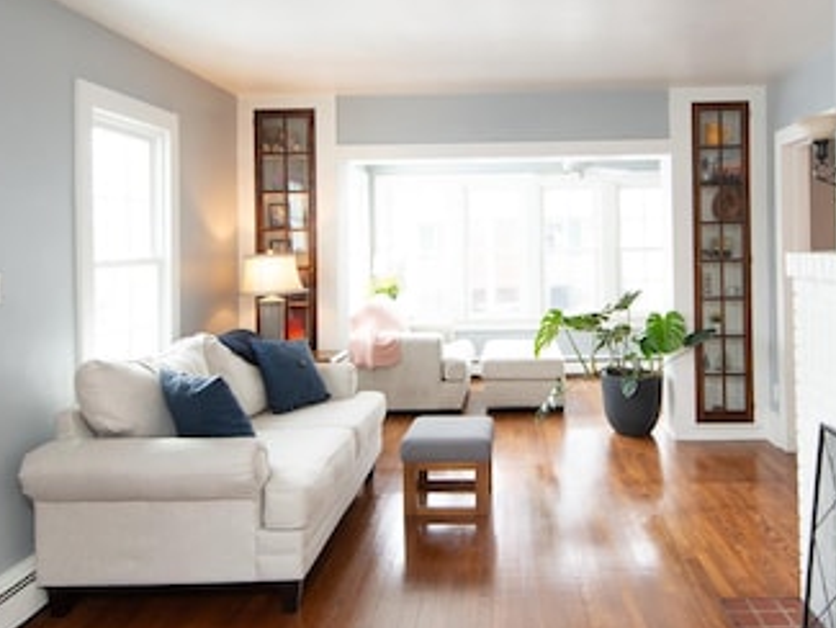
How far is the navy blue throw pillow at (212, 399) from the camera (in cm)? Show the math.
Opposite edges: (159, 370), (254, 434)
True size ≈ 46.0 cm
Size in pixels = √((254 - 159)² + (434 - 370)²) = 115 px
Focal length ≈ 720 px
Depth = focal length × true size / size in pixels = 720 × 46.0 / 115 = 288.0 cm
